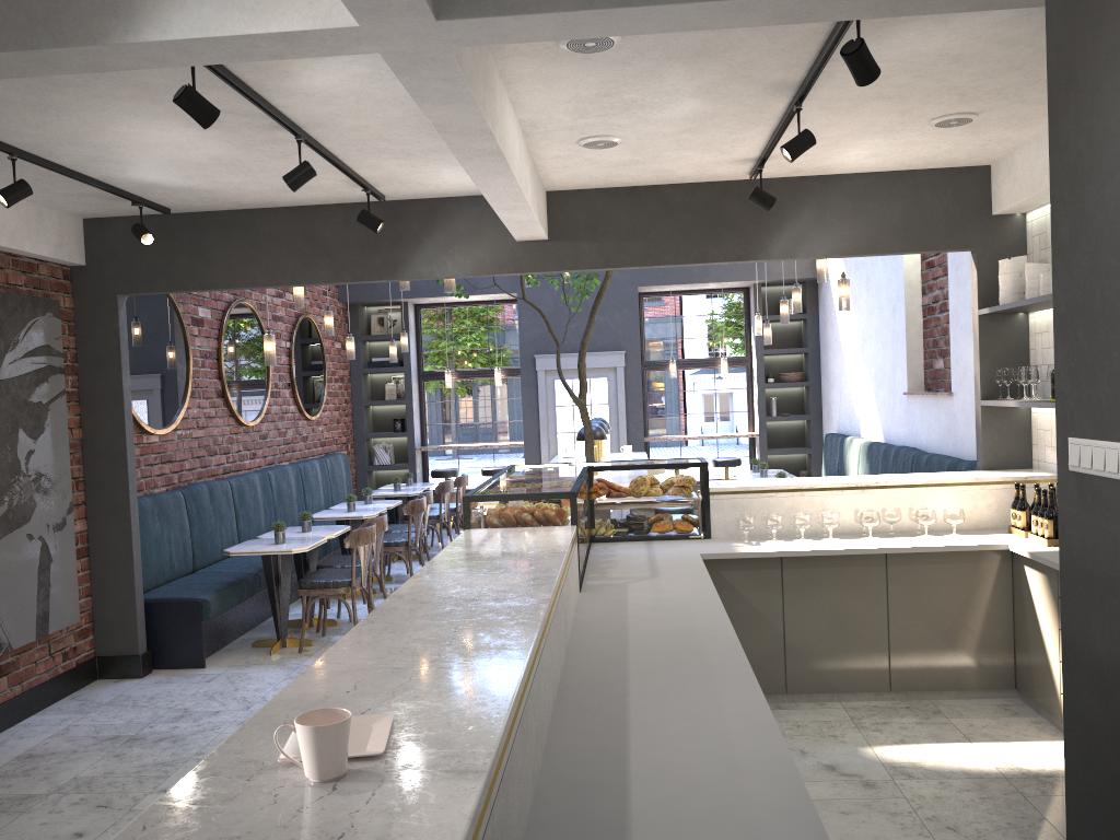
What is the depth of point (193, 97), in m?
3.308
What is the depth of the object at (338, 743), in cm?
164.4
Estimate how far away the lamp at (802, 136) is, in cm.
429.0
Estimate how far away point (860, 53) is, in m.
3.154
